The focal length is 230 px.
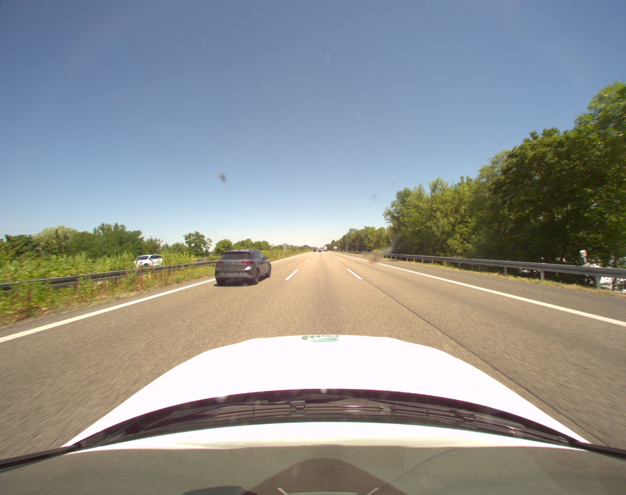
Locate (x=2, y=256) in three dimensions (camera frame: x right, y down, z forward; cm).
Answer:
(-3244, 106, 2415)

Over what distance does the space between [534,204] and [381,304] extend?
13203 millimetres

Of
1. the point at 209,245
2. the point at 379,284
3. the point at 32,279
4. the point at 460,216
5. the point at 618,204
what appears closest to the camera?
the point at 32,279

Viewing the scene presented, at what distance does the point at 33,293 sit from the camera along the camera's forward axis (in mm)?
5827

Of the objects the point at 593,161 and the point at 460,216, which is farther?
the point at 460,216

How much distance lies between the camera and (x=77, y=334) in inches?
174

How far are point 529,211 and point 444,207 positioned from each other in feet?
38.0

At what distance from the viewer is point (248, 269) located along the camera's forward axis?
29.9 ft

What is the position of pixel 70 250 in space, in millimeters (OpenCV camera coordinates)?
(-31403, 523, 29839)

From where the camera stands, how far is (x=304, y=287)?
31.4ft

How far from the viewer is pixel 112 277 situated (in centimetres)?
903

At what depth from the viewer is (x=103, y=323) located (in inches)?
200

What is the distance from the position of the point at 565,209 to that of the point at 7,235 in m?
48.2

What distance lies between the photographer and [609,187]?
12.4 m

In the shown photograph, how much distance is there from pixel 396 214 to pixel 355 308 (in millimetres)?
33489

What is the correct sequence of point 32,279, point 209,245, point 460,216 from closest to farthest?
point 32,279 → point 460,216 → point 209,245

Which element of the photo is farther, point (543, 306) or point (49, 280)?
point (49, 280)

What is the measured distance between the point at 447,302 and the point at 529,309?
1766 millimetres

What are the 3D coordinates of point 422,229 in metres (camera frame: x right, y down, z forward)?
(13.92, -2.14, 31.01)

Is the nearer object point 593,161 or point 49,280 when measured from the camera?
point 49,280

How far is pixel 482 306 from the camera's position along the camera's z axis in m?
5.96

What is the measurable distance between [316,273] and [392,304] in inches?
357

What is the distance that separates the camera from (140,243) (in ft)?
133
